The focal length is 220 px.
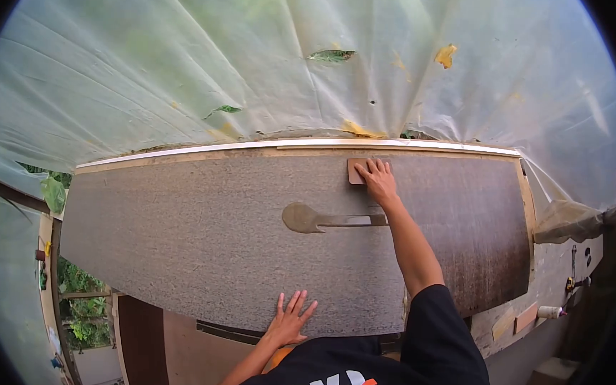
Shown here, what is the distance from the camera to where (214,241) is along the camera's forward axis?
0.62m

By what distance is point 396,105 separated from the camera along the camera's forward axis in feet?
1.56

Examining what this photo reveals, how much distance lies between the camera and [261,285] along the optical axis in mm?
574

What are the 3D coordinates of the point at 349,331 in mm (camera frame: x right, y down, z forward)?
(117, 383, 510)

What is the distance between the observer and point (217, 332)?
1200 millimetres

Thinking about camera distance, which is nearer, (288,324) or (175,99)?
(175,99)

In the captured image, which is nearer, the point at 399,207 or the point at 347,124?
the point at 399,207

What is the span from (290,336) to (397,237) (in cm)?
36.8

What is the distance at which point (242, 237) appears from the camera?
62.0 centimetres

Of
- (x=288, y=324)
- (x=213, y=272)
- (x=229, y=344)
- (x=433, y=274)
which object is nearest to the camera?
(x=433, y=274)

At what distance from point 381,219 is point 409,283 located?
0.31 m

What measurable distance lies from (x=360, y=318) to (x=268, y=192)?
457mm

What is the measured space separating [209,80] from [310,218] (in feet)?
1.47

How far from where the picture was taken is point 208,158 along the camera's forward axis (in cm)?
70.7

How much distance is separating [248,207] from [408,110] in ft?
1.74

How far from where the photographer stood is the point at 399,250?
1.382 feet

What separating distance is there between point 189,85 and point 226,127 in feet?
0.78

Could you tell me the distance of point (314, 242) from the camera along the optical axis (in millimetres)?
605

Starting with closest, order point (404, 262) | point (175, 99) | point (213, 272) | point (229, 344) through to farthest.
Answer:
1. point (404, 262)
2. point (175, 99)
3. point (213, 272)
4. point (229, 344)

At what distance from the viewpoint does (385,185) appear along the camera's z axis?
21.19 inches

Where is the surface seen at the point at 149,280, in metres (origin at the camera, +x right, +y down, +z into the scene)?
(-0.560, 0.318, 0.583)

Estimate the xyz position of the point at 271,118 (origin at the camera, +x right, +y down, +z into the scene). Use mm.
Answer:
(-104, -211, 596)

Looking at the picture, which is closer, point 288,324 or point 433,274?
point 433,274
